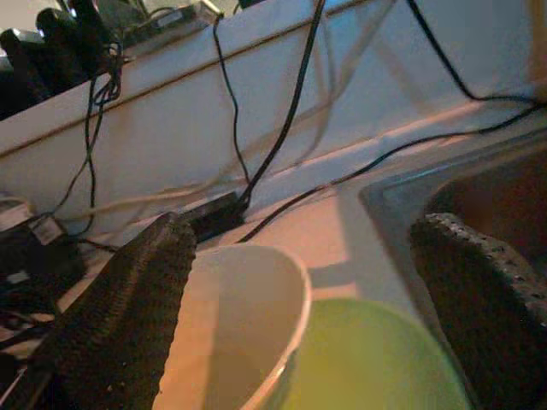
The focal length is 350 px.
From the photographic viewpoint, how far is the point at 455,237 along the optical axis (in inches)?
3.17

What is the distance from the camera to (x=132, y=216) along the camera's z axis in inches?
19.85

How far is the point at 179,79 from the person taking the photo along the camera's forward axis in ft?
1.371

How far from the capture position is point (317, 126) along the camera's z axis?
1.451ft

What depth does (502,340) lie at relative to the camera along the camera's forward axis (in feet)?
0.211

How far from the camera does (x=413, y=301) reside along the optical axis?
0.750 feet

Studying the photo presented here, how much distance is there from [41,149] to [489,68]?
1.930ft

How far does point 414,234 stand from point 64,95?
0.484 meters

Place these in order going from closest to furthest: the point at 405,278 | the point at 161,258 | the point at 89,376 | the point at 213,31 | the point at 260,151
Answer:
the point at 89,376 < the point at 161,258 < the point at 405,278 < the point at 213,31 < the point at 260,151

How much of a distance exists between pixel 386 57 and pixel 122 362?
0.424 metres

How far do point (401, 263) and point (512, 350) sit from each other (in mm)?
215

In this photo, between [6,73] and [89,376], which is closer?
[89,376]

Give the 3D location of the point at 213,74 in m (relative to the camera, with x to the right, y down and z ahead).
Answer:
(-0.075, -0.159, 0.413)

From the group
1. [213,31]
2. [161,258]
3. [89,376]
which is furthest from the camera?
[213,31]

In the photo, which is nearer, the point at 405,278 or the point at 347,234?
the point at 405,278

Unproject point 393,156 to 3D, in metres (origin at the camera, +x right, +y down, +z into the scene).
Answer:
(0.154, -0.065, 0.446)

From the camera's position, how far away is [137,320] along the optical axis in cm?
6.7

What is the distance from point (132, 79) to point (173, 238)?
401 mm

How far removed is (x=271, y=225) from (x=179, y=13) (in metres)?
0.255

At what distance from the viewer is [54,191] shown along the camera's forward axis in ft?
1.637

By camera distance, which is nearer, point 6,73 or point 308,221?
point 308,221

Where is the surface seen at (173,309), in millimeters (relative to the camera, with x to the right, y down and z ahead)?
(-25, 25, 83)

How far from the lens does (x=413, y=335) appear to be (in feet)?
0.622
